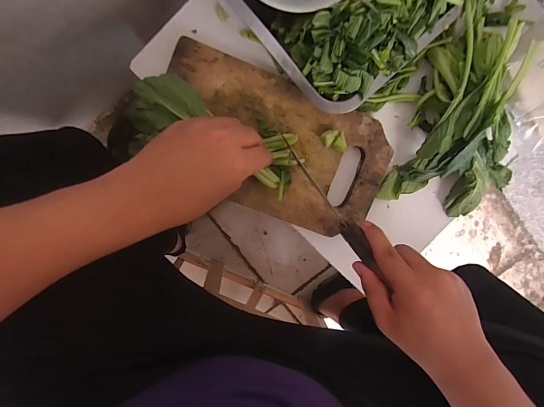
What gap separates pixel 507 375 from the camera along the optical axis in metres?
0.31

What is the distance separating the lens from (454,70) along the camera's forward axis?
376 mm

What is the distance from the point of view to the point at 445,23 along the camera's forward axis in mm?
362

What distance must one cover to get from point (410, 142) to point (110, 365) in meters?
0.49

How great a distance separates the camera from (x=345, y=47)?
33.4cm

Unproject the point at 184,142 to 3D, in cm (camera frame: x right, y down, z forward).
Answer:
(-7.4, -5.2, 27.7)

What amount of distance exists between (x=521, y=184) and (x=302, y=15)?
0.63 metres

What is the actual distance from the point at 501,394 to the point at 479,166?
24.1 centimetres

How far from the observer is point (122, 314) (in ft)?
1.52

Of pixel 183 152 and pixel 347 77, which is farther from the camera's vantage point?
pixel 347 77

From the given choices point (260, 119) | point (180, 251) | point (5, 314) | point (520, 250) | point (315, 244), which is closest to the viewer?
point (5, 314)

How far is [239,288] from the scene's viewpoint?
0.83 metres

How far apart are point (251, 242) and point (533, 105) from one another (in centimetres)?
56.9

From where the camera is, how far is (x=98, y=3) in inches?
15.30

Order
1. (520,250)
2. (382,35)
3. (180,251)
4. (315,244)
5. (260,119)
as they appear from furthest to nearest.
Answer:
(520,250)
(180,251)
(315,244)
(260,119)
(382,35)

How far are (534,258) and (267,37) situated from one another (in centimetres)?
88.1

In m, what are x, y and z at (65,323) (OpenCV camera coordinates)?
(-0.250, 0.145, 0.399)

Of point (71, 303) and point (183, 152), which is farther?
point (71, 303)

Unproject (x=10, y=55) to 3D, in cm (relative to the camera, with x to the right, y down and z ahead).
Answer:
(-28.9, -16.4, 36.4)

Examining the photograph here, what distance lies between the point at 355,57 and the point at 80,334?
0.46 metres

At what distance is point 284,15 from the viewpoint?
1.181 ft

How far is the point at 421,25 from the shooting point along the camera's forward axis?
351 mm

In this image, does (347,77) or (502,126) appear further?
(502,126)
